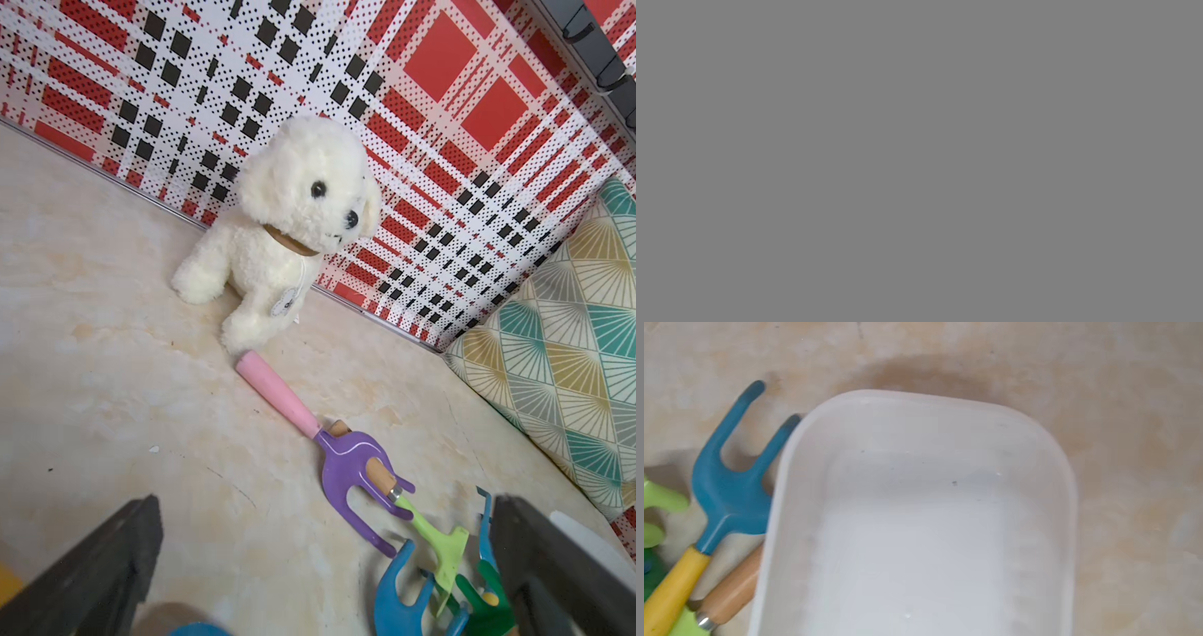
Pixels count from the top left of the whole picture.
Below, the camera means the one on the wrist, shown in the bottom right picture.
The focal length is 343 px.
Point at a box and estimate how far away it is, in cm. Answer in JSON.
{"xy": [917, 558], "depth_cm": 24.3}
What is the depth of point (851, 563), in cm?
24.5
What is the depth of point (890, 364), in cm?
27.3
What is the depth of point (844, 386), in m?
0.272
